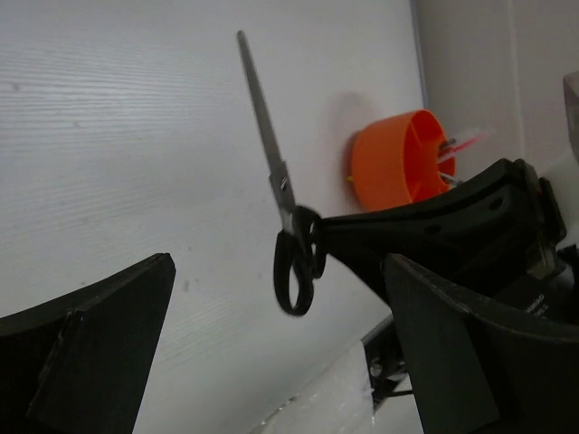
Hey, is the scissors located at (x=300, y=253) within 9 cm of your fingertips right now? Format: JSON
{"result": true}
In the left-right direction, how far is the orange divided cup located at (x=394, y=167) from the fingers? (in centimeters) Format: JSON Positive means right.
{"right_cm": 13.4}
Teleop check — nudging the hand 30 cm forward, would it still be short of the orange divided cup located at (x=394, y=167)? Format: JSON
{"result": false}
